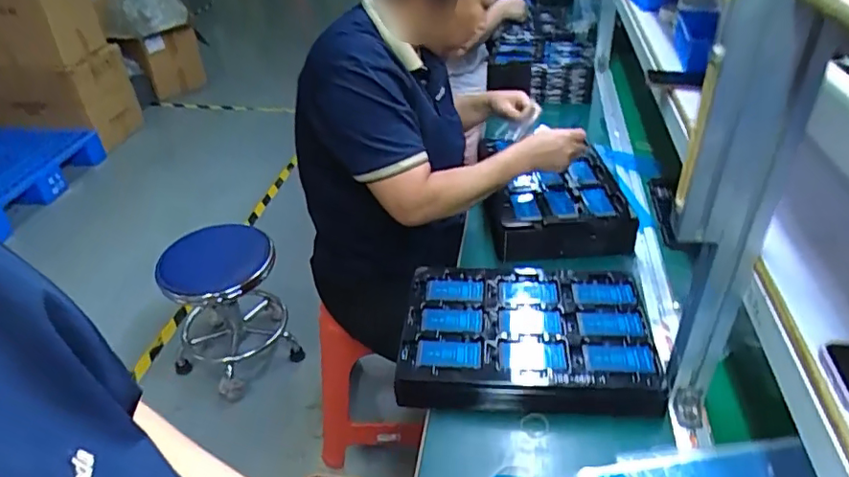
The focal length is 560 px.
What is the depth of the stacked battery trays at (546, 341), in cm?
78.6
